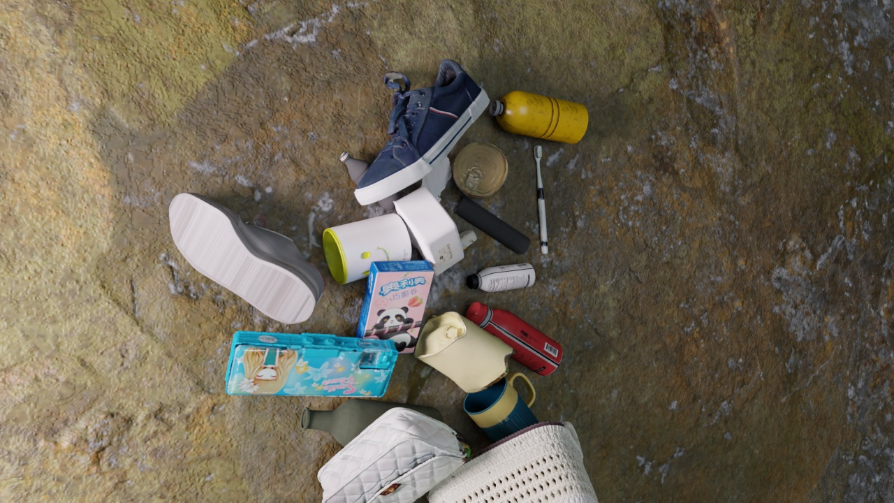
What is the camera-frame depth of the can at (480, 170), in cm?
101.6
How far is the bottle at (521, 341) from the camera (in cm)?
104.7
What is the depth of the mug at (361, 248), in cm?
93.0
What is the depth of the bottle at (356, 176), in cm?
95.6
